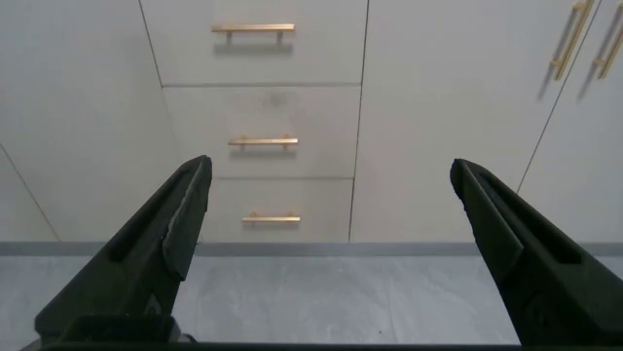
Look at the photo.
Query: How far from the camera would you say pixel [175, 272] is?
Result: It's 90mm away.
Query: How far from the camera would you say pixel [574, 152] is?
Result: It's 727mm away.
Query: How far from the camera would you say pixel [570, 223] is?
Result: It's 876mm away.
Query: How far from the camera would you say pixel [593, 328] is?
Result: It's 61mm away.
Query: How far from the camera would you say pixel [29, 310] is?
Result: It's 844mm away.
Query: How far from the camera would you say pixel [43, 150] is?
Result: It's 724mm away.
